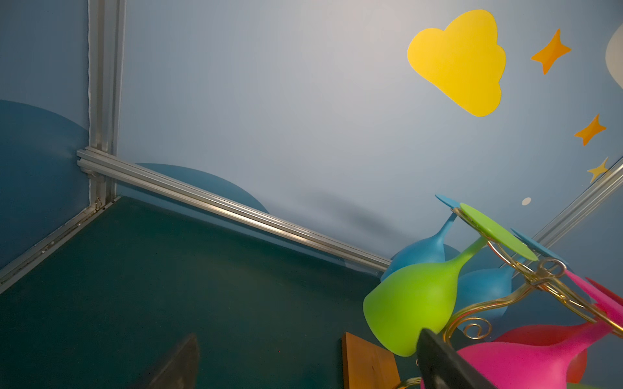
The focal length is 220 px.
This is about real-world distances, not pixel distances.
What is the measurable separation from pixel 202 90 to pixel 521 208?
0.846m

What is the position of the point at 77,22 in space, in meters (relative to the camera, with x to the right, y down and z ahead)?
(-0.346, -0.269, 0.330)

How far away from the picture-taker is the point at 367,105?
0.449 m

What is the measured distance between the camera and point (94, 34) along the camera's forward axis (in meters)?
0.348

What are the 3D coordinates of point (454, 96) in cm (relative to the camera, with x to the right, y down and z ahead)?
(30.4, -22.4, 45.1)

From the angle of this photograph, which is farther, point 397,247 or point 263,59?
point 397,247

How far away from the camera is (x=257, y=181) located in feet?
1.694

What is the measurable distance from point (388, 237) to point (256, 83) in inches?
19.75

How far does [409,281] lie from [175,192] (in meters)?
0.459

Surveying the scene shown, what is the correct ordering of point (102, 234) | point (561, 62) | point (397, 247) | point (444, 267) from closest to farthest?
point (444, 267) → point (102, 234) → point (561, 62) → point (397, 247)

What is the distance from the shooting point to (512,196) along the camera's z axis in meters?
0.587

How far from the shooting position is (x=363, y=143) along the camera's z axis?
1.604 feet

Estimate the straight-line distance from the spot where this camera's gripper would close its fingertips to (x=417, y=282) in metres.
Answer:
0.182

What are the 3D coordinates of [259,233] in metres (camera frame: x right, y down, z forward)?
(-0.124, 0.055, 0.565)

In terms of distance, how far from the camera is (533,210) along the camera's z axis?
0.615m

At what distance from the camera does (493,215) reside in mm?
616

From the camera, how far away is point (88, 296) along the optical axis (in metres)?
0.309

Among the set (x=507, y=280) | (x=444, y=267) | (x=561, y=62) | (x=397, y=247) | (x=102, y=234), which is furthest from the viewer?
(x=397, y=247)

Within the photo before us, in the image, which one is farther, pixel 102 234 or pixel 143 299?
pixel 102 234

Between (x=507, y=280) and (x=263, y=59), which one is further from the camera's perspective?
(x=263, y=59)

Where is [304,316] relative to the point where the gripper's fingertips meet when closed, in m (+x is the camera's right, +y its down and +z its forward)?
(-0.006, 0.150, 0.351)

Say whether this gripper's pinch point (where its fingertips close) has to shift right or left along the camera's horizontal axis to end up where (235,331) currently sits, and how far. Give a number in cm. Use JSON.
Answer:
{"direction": "left", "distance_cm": 11.9}

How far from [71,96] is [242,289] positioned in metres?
0.416

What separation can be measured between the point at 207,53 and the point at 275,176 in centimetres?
24.6

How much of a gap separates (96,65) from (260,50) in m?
0.274

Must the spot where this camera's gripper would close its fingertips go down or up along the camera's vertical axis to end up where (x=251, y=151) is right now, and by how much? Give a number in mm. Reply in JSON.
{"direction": "up", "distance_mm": 173}

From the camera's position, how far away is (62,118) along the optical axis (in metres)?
0.350
